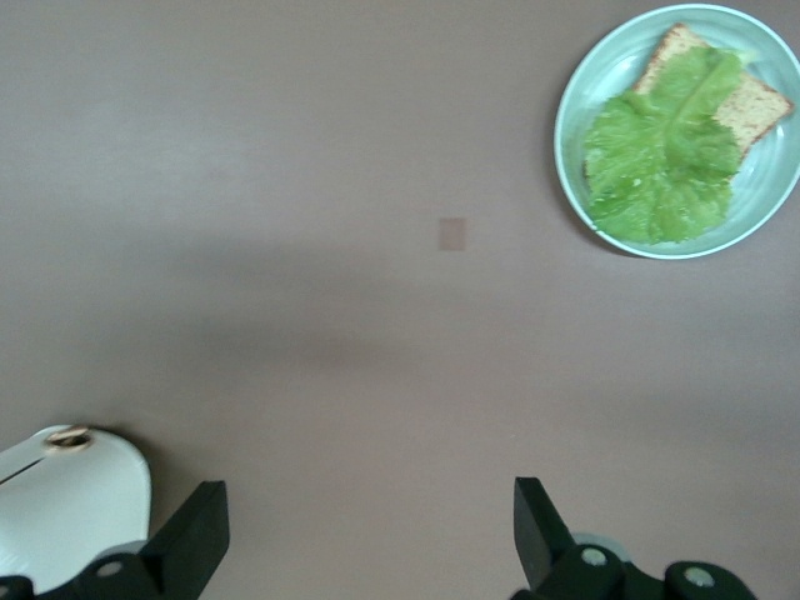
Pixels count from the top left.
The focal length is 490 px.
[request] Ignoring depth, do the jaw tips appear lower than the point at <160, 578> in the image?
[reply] No.
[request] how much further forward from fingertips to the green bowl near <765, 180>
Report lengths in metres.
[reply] 0.245 metres along the approach axis.
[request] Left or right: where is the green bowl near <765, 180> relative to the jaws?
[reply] It's right for the green bowl near <765, 180>.
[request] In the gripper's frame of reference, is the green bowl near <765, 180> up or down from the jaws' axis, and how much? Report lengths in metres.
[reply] It's 0.144 metres up.
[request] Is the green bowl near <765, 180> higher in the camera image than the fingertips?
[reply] Yes.
